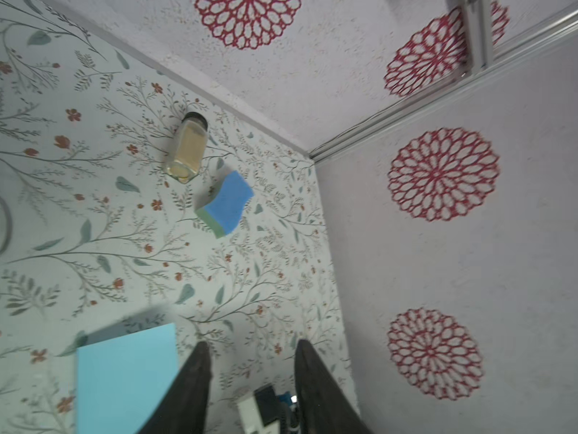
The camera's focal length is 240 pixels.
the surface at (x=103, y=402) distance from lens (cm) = 22.4
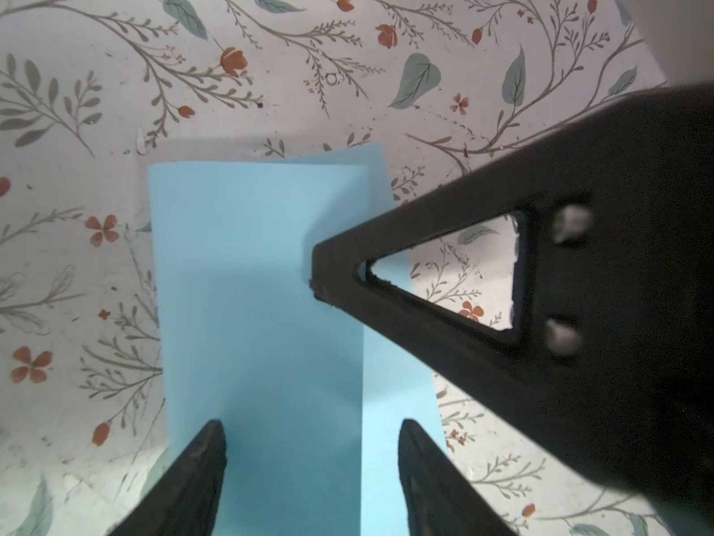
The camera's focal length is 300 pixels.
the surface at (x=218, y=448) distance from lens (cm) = 8.3
